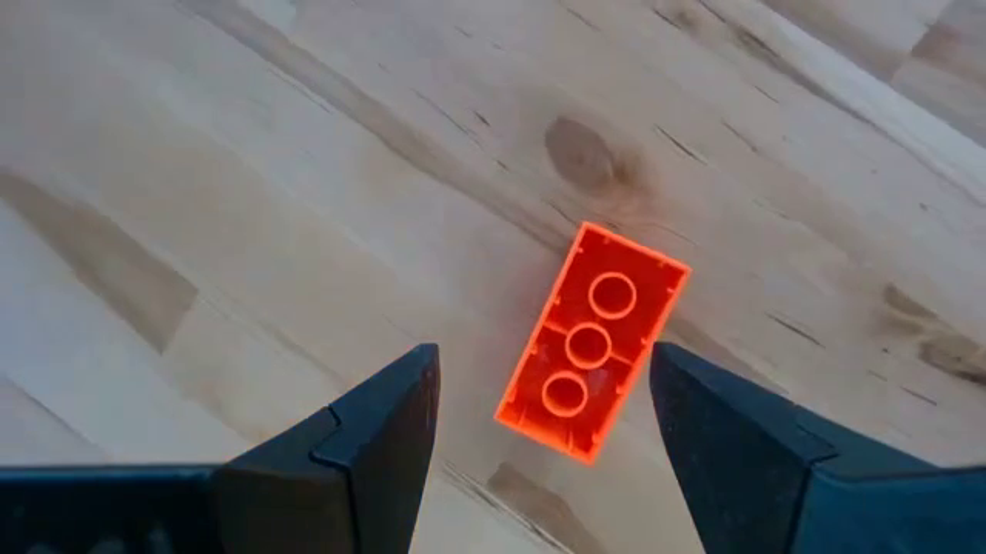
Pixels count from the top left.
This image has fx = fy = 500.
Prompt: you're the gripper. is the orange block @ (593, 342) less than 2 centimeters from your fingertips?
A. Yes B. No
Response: B.

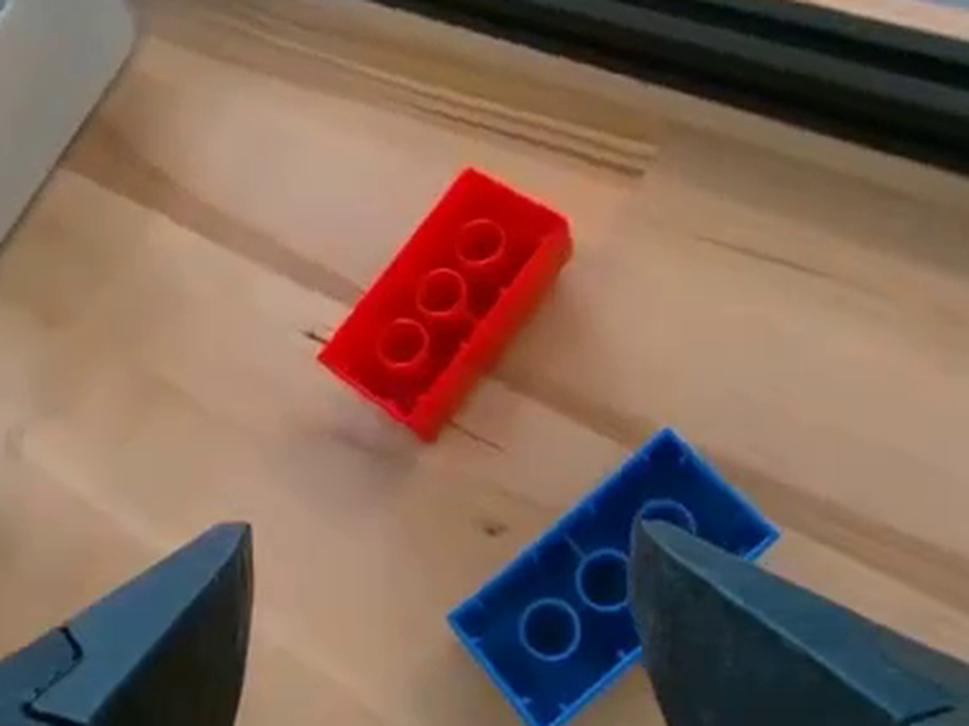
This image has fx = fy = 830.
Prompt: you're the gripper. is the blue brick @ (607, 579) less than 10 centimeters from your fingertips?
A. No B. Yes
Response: B.

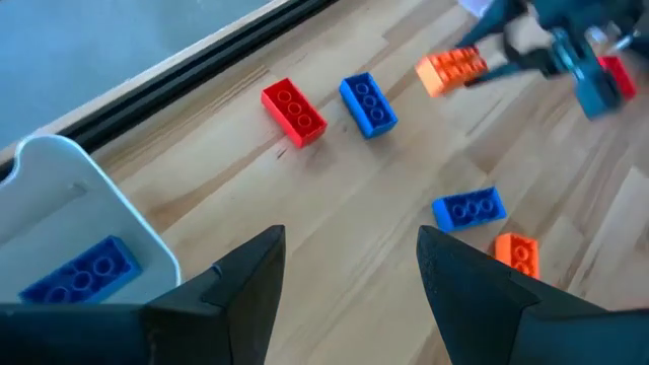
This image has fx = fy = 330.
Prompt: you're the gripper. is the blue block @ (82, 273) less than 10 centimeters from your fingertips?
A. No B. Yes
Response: A.

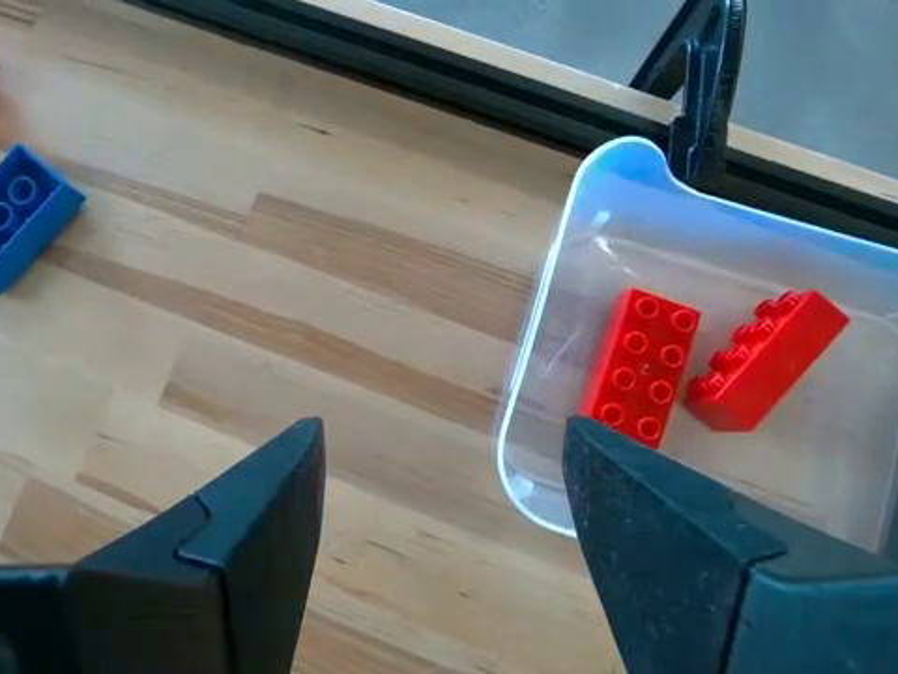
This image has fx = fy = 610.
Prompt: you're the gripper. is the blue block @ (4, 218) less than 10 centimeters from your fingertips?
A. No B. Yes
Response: A.

